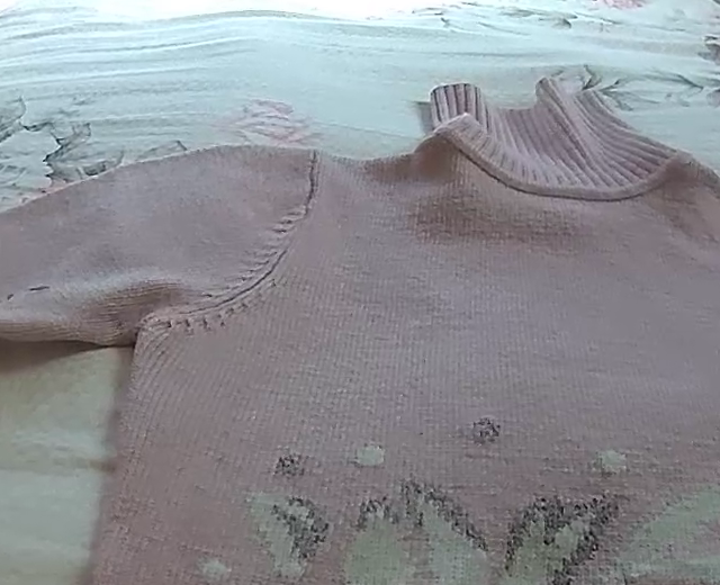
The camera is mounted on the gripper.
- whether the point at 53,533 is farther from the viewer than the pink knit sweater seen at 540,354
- No
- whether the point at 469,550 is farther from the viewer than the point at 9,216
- No
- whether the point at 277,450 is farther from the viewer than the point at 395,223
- No
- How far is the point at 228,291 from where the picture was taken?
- 34.4 cm
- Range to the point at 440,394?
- 30.4 cm
